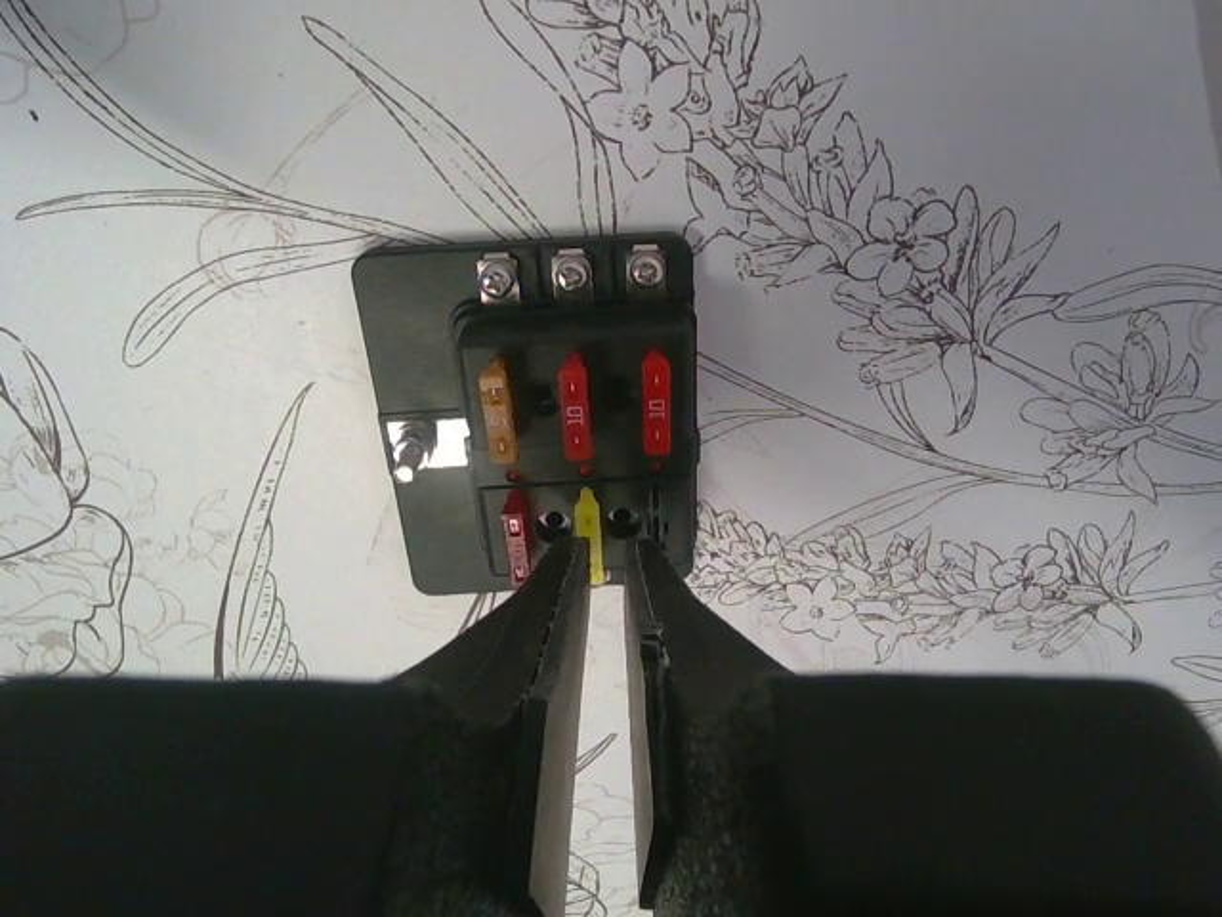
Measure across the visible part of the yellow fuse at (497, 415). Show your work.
True size ≈ 2.1 cm
Edge pixels: (490, 363), (505, 463)
Size in the image = sqrt((505 - 490)^2 + (463 - 363)^2) = 101 px
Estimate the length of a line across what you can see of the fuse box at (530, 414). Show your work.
True size ≈ 7.1 cm
Edge pixels: (378, 422), (694, 406)
Size in the image = sqrt((694 - 378)^2 + (422 - 406)^2) = 316 px
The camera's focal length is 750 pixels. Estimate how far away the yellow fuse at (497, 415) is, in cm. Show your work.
Distance from the camera = focal length * true size / size in the image = 750 * 2.1 / 101 = 15.6 cm
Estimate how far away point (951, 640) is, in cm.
21.1
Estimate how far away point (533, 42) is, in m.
0.14
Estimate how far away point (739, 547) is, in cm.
19.3
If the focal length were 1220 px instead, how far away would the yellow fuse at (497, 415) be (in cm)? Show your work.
Distance from the camera = focal length * true size / size in the image = 1220 * 2.1 / 101 = 25.4 cm
